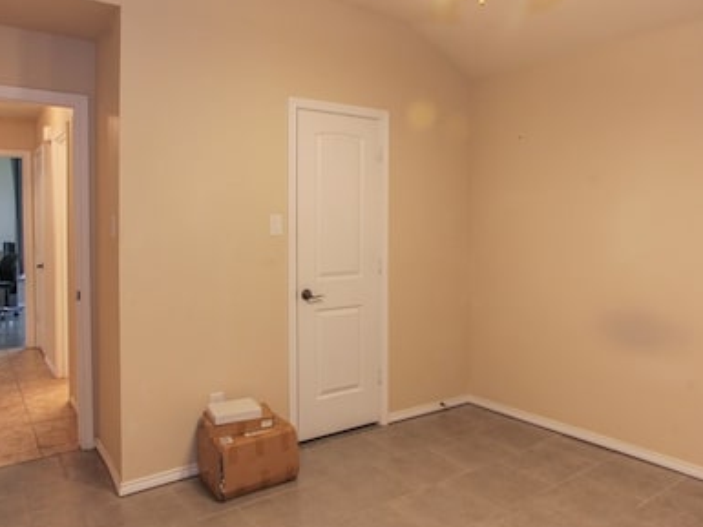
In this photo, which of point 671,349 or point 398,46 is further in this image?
point 398,46

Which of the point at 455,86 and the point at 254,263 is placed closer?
the point at 254,263

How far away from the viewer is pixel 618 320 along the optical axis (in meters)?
3.51

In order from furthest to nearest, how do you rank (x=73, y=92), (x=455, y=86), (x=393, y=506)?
1. (x=455, y=86)
2. (x=73, y=92)
3. (x=393, y=506)

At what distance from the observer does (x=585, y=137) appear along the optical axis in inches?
144

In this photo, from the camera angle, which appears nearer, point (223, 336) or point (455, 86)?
point (223, 336)

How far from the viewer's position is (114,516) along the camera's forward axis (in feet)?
9.80

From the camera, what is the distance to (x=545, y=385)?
13.1 ft

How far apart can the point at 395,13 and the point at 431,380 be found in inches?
102

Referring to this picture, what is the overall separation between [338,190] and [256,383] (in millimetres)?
1296

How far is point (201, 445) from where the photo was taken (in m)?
3.30

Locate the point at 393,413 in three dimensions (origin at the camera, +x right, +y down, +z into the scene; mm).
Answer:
(304, 1042, 4181)

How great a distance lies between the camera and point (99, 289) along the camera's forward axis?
3.71 m

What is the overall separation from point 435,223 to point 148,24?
227cm

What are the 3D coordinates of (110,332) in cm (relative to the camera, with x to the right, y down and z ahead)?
(-131, 38, 341)

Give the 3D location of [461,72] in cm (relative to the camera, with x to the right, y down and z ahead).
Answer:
(83, -145, 438)

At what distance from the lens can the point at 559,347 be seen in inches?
153

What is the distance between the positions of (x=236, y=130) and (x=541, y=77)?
206cm

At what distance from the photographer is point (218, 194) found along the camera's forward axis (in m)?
3.36

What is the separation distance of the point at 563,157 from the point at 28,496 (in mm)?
3625

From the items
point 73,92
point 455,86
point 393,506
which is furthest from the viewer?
point 455,86

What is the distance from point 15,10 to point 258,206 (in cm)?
156

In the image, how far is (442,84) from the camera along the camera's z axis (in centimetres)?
429
